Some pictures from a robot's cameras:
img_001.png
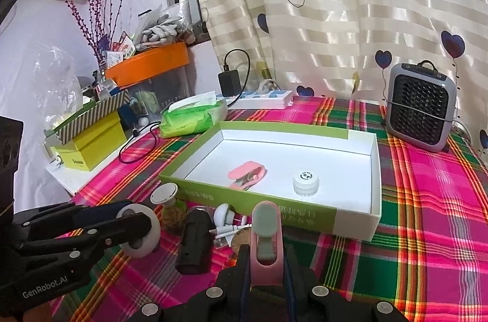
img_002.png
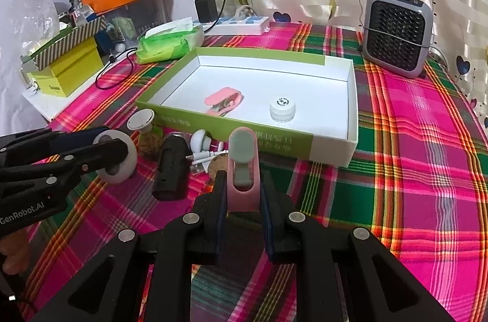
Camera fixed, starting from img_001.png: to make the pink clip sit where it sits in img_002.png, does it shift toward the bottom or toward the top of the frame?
Toward the top

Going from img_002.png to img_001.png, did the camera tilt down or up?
Up

